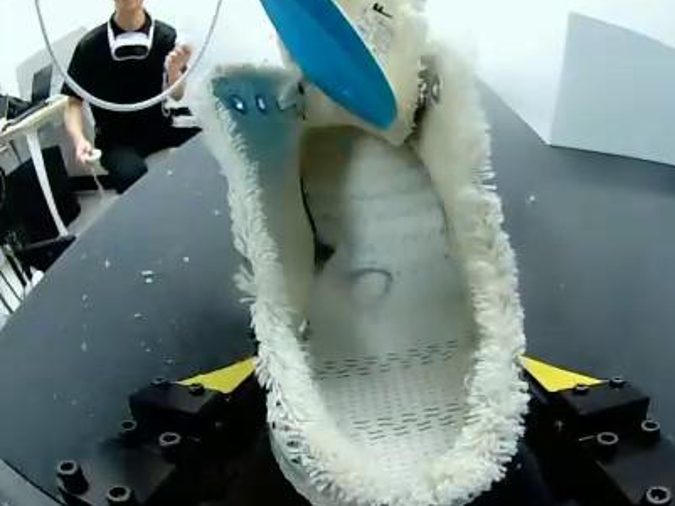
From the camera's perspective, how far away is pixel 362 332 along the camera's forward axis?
0.130 meters

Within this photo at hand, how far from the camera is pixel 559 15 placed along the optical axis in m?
0.231

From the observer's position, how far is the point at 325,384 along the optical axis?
0.114 m

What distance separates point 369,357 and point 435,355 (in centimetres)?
2.3

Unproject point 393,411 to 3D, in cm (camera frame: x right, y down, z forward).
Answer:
(1.6, 5.0, 10.3)

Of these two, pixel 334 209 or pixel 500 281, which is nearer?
pixel 500 281

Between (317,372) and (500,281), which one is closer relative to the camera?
(500,281)

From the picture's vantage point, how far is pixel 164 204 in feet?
0.791

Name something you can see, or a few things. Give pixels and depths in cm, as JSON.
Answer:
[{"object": "fuzzy-lined shoe", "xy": [382, 347], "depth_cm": 12.4}]

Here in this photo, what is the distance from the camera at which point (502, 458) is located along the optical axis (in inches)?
2.54

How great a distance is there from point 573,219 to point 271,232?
0.195 metres

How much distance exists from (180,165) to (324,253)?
21.1 centimetres

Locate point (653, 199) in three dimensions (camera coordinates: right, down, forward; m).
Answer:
(0.266, -0.044, 0.211)

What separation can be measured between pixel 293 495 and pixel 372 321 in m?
0.070

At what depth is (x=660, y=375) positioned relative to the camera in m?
0.099

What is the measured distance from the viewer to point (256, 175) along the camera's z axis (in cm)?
10.6

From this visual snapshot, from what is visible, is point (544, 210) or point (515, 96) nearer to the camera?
point (544, 210)

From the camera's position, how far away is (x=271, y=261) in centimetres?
9.6
